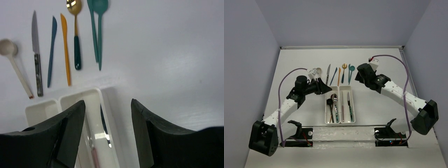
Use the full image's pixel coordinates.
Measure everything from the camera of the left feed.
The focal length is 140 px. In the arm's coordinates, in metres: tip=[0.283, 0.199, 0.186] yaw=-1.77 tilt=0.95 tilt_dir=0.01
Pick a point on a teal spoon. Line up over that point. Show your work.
Teal spoon: at (99, 10)
Going straight down, the gripper lands at: (130, 96)
Gap right in the picture ≈ -0.068 m
Gap up in the picture ≈ 0.202 m
Picture right, in the arm's axes = (cos(yaw), sin(yaw)) = (cos(-1.77), sin(-1.77)) = (-0.198, -0.980)
Picture up, in the arm's axes = (-sin(yaw), cos(yaw)) = (0.980, -0.198)
Move = gap right × picture right + gap up × picture up = -0.068 × (-0.198, -0.980) + 0.202 × (0.980, -0.198) = (0.211, 0.027) m
Goal = tip + move = (0.283, 0.199) + (0.211, 0.027) = (0.494, 0.226) m
Length of the move = √(0.211² + 0.027²) = 0.213 m
Lined up to begin with (within 0.02 m)? 0.213 ≥ 0.02, so no
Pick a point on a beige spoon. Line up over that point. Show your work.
Beige spoon: at (8, 47)
Going straight down, the gripper lands at: (130, 96)
Gap right in the picture ≈ -0.342 m
Gap up in the picture ≈ 0.139 m
Picture right, in the arm's axes = (cos(yaw), sin(yaw)) = (cos(-1.77), sin(-1.77)) = (-0.198, -0.980)
Picture up, in the arm's axes = (-sin(yaw), cos(yaw)) = (0.980, -0.198)
Move = gap right × picture right + gap up × picture up = -0.342 × (-0.198, -0.980) + 0.139 × (0.980, -0.198) = (0.204, 0.308) m
Goal = tip + move = (0.283, 0.199) + (0.204, 0.308) = (0.487, 0.507) m
Length of the move = √(0.204² + 0.308²) = 0.369 m
Lined up to begin with (within 0.02 m)? 0.369 ≥ 0.02, so no
